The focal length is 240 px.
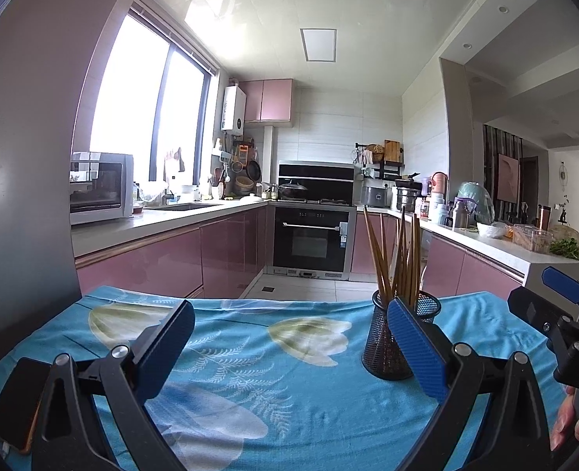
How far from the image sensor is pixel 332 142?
279.1 cm

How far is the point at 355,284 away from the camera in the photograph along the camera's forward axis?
2.425m

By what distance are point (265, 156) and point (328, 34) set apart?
1.680m

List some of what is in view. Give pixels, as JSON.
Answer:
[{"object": "dark phone", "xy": [18, 404]}]

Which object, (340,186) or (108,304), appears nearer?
(108,304)

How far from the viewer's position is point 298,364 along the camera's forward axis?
280mm

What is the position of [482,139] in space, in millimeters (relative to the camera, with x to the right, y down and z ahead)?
(2824, -1386, 2472)

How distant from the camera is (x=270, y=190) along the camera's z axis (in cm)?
278.2

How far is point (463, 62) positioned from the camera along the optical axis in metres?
1.247

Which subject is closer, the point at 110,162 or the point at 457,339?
the point at 457,339

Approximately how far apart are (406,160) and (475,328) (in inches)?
106.31

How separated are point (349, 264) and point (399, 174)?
130.5 cm

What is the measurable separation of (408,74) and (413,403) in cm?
280.5

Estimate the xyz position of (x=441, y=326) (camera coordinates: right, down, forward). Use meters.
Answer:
(0.270, 0.164, 0.345)

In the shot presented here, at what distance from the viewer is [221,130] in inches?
92.44

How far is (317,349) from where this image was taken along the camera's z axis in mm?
314

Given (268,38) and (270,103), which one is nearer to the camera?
(268,38)

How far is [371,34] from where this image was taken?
1.379 metres
